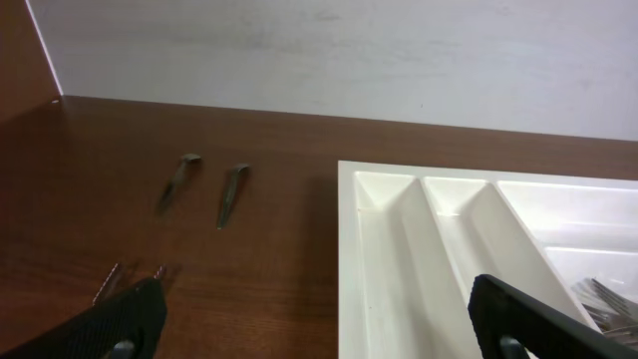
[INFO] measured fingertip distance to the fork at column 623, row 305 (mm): 337
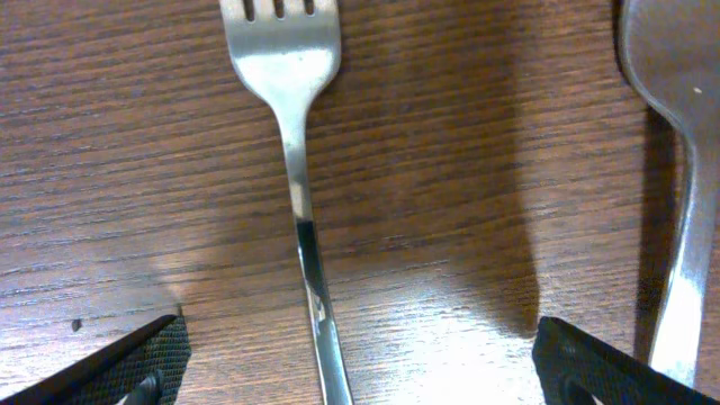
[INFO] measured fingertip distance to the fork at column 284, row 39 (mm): 74
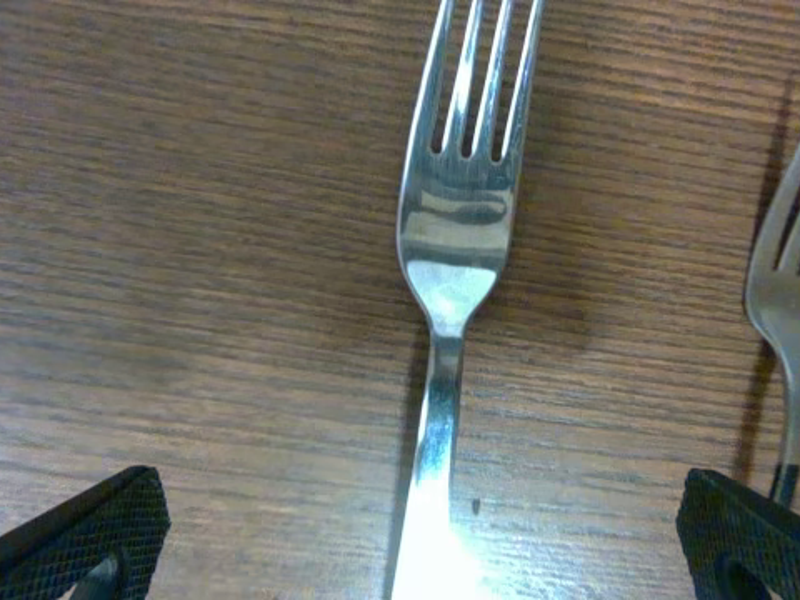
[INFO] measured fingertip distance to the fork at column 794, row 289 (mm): 106
